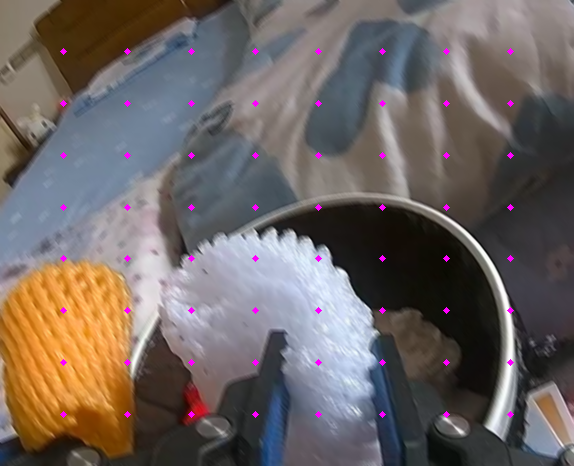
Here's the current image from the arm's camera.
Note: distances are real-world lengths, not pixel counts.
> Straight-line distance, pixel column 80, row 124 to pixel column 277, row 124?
About 1.572 m.
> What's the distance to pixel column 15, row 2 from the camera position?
About 1.912 m.
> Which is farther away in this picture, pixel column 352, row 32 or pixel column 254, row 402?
Pixel column 352, row 32.
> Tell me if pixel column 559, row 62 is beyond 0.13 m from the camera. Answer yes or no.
Yes.
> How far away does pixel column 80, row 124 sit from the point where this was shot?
About 1.625 m.
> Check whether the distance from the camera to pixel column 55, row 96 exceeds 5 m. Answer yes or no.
No.
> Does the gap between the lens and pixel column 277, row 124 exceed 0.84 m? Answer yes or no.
No.
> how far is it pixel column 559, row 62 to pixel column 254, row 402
About 0.297 m.
